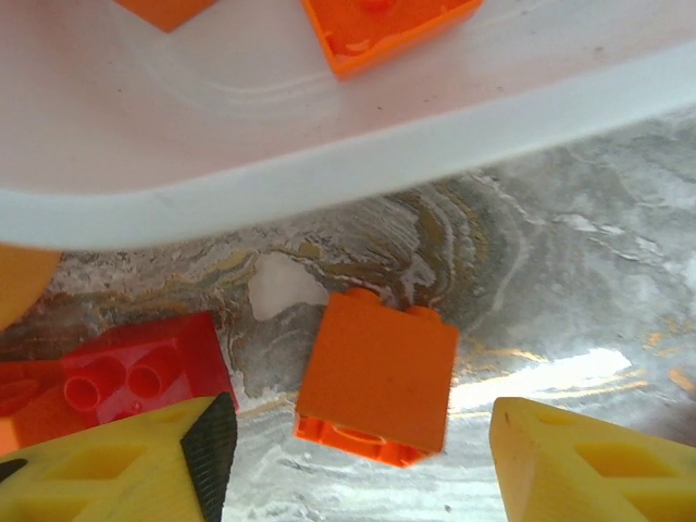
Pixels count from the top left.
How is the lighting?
Bright, with glare on the surface.

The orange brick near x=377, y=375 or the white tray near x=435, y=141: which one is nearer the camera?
Out of the orange brick near x=377, y=375 and the white tray near x=435, y=141, closest to the camera is the white tray.

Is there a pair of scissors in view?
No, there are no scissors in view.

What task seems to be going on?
The gripper seems to be picking up toy bricks and putting them in a container.

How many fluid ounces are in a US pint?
There are 16 US fluid ounces in a US pint.

